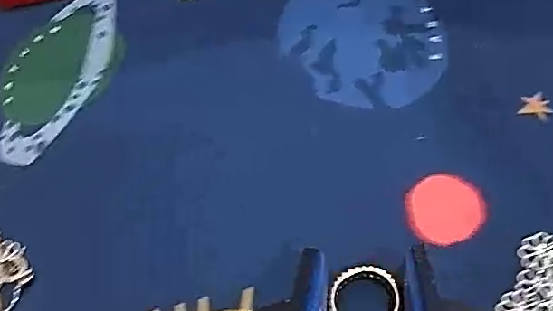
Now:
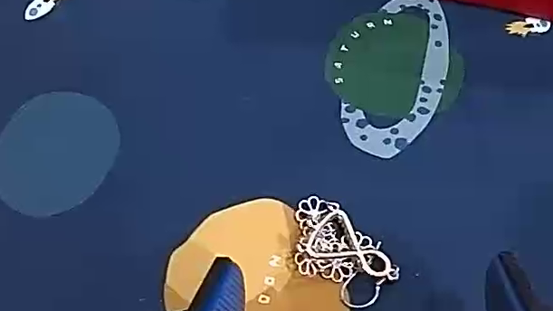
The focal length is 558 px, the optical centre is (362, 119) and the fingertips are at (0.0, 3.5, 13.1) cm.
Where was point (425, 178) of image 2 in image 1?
[70, 174]
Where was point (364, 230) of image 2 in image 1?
[9, 237]
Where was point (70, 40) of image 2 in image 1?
out of view
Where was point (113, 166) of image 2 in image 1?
out of view
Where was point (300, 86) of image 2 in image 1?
out of view
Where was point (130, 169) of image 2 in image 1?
out of view
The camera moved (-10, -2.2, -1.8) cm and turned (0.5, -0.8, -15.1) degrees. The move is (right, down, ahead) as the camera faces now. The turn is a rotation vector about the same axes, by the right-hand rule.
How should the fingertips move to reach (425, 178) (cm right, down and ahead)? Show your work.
Match in image 1: (70, 174)
Lens distortion: too large to triangulate
Depth by eye ≈ 15.8 cm
Right of the camera = (x − centre x) × depth / focal length = (425 − 362) × 15.8 / 558 = 1.8 cm
Down from the camera = (y − centre y) × depth / focal length = (178 − 119) × 15.8 / 558 = 1.7 cm
From the fingertips = (right, down, depth) − fingertips = (1.8, 1.7, 15.8) − (0.0, 3.5, 13.1) = (1.8, -1.8, 2.7) cm
Is that point where the fingertips would close? no
